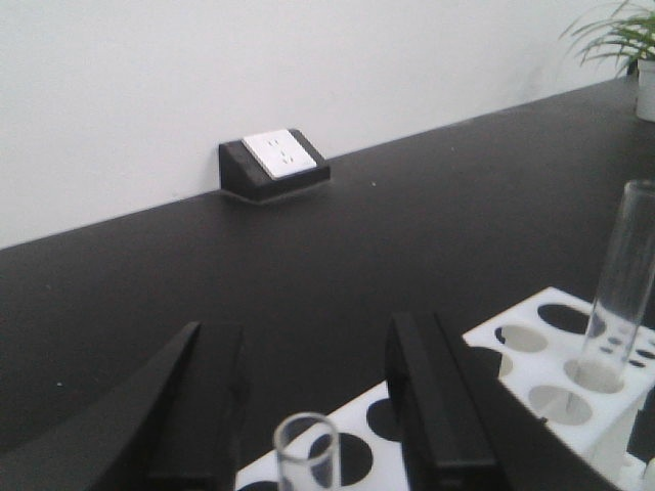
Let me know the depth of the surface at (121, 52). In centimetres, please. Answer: 59.6
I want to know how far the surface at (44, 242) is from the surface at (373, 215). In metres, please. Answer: 0.391
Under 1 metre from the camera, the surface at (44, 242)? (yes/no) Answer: yes
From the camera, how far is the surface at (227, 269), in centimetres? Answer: 51.9
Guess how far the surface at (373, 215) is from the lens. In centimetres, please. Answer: 65.1
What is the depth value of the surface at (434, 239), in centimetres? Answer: 58.0
